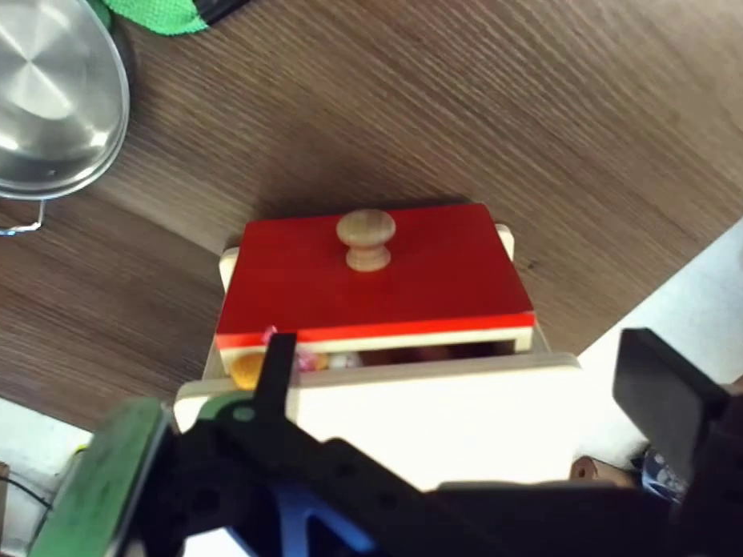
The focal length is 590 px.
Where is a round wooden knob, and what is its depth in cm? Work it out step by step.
Location: (366, 229)
Edge pixels: (365, 210), (365, 271)
Size in pixels = 271 - 210 = 61 px
Real size ≈ 2.5 cm
Distance from the camera = focal length * real size / size in pixels = 590 * 2.5 / 61 = 24.2 cm
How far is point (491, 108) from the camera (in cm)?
26.7
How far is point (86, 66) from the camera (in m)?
0.253
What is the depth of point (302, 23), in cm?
24.6
